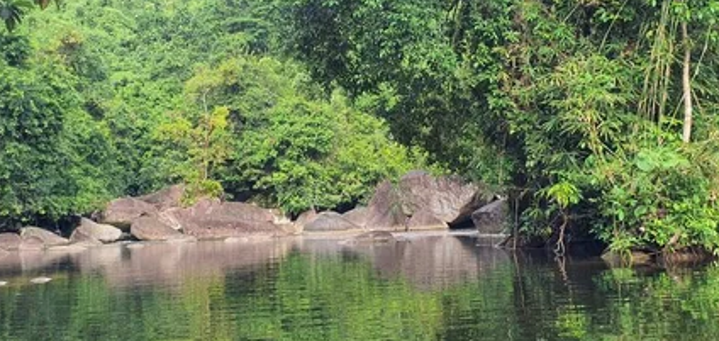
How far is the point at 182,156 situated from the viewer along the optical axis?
43572 millimetres

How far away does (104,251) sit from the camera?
31094 mm

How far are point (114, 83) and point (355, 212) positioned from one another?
1854 centimetres

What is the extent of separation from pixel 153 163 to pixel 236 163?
12.8 ft

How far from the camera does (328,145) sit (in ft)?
141

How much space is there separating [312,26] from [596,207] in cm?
668

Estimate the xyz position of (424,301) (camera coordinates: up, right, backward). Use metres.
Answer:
(-1.57, 0.78, -11.60)

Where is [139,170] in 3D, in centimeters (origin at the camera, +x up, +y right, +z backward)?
(0, -1012, -4448)

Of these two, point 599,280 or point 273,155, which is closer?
point 599,280

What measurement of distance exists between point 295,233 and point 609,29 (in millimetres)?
24315

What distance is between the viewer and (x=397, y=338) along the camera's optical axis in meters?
8.77

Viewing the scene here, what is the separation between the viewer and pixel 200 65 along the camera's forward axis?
1981 inches

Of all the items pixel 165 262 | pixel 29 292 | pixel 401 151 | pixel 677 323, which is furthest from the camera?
pixel 401 151

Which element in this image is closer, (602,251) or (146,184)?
(602,251)

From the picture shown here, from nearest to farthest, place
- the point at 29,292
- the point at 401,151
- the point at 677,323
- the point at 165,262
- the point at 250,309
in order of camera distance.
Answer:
the point at 677,323 → the point at 250,309 → the point at 29,292 → the point at 165,262 → the point at 401,151

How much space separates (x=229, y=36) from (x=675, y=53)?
38.4 metres

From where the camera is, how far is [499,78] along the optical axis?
1778 cm

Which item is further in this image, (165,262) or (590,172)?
(165,262)

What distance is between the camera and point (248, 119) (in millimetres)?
44437

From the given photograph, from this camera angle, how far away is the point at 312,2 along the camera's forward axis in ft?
61.7

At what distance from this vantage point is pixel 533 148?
17359mm

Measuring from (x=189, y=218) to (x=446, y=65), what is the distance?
24.1 metres

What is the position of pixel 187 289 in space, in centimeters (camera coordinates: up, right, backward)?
(-187, -271, -1525)
